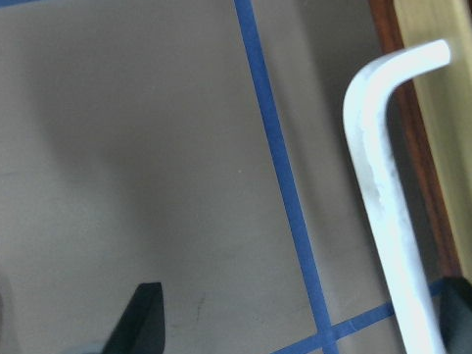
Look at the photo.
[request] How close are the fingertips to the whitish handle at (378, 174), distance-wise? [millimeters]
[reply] approx 58 mm
